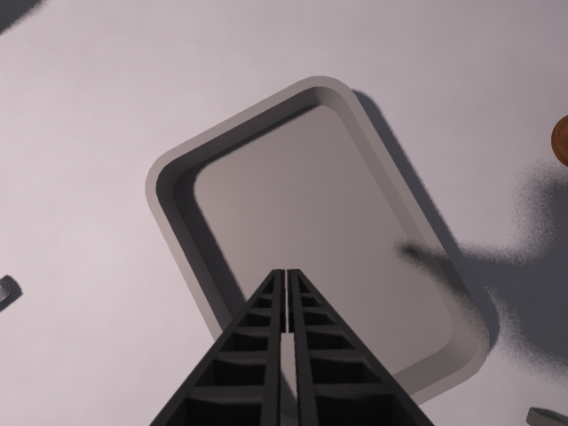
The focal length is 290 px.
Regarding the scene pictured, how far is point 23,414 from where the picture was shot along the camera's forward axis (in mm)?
224

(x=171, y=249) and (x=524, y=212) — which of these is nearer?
(x=171, y=249)

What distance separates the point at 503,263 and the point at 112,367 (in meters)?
0.31

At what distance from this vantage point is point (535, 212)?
0.22 meters

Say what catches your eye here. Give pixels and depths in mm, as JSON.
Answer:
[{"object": "tray", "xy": [322, 223], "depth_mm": 220}]

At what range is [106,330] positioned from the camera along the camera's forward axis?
22.5cm

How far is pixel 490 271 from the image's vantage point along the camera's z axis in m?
0.21

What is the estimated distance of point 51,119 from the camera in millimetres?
239

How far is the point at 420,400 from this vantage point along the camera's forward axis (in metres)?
0.18

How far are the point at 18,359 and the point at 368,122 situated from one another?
0.32m

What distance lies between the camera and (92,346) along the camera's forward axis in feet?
0.74

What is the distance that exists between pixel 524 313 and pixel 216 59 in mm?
311

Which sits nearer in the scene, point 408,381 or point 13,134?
point 408,381

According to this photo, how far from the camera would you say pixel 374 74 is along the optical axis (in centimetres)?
22.9

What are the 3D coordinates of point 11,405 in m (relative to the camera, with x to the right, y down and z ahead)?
(-0.214, 0.151, 0.225)

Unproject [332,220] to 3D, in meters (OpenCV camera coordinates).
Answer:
(0.037, 0.006, 0.220)

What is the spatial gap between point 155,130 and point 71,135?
7.2 centimetres

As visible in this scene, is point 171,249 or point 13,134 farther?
point 13,134
